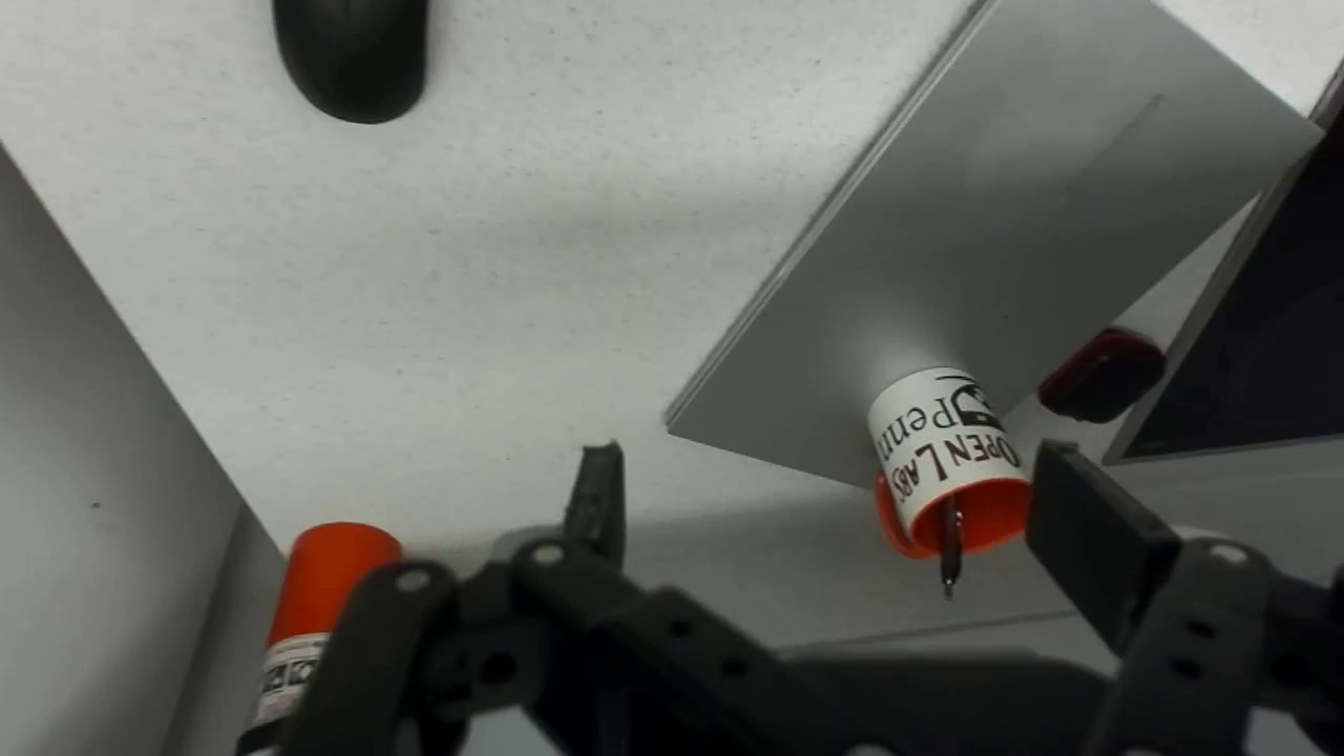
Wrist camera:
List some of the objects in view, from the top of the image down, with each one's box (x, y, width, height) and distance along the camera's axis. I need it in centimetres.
1. black computer mouse: [273, 0, 154, 123]; 34.5 cm
2. red and black object: [1037, 328, 130, 95]; 54.7 cm
3. white and orange mug: [867, 368, 164, 191]; 49.1 cm
4. black pen: [941, 496, 22, 105]; 50.6 cm
5. orange cylindrical container: [237, 522, 164, 232]; 58.1 cm

